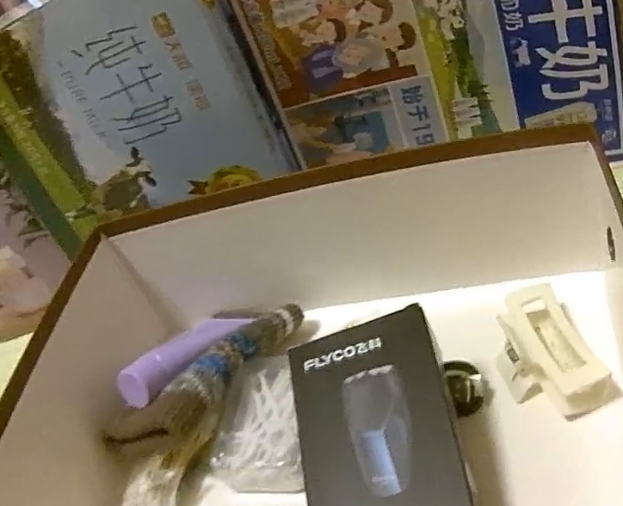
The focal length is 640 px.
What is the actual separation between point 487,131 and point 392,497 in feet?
1.068

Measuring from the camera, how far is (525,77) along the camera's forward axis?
1.534 feet

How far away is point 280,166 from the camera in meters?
0.512

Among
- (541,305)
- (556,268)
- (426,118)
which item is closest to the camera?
(541,305)

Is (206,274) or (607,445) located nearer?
(607,445)

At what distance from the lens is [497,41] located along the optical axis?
17.86 inches

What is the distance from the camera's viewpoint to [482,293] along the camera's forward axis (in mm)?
431

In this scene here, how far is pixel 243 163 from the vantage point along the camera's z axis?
1.634 feet

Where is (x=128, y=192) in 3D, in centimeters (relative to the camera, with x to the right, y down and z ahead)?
(-14.7, -5.2, 50.7)

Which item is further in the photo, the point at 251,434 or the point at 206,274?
the point at 206,274

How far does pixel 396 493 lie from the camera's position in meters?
0.279

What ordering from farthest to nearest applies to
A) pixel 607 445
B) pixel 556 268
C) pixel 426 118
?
1. pixel 426 118
2. pixel 556 268
3. pixel 607 445

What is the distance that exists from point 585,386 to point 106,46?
1.251 feet

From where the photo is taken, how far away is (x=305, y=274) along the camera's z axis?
45.3 centimetres

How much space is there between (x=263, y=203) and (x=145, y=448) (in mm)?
172

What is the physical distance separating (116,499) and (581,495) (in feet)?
0.959

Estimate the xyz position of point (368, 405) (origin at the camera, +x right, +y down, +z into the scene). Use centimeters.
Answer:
(2.8, 7.6, 31.3)

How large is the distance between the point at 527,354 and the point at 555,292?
0.084 m

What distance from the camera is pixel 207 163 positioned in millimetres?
495

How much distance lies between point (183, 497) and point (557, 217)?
11.66 inches

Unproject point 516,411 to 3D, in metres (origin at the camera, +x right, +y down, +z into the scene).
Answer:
(0.119, 0.089, 0.350)

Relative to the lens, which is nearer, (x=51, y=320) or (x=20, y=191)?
(x=51, y=320)

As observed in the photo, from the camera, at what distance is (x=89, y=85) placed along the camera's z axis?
44.5cm
